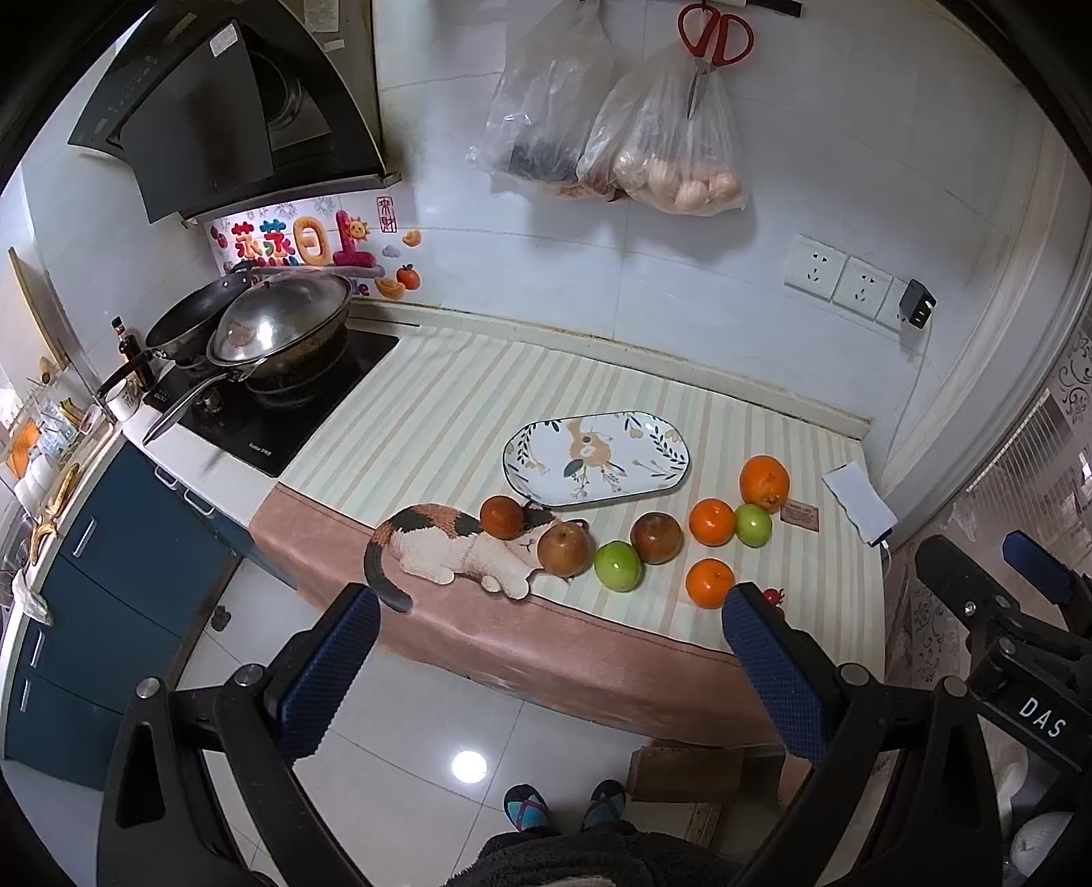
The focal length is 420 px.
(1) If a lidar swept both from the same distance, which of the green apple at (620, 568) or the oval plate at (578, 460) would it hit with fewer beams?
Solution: the green apple
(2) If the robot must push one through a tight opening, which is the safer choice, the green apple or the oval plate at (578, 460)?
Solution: the green apple
